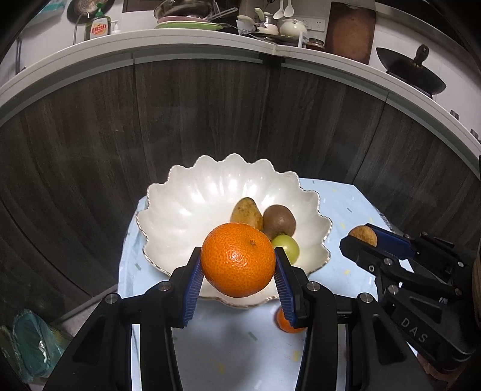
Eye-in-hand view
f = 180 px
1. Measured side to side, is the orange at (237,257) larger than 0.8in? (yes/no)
Yes
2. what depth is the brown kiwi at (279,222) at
10.6in
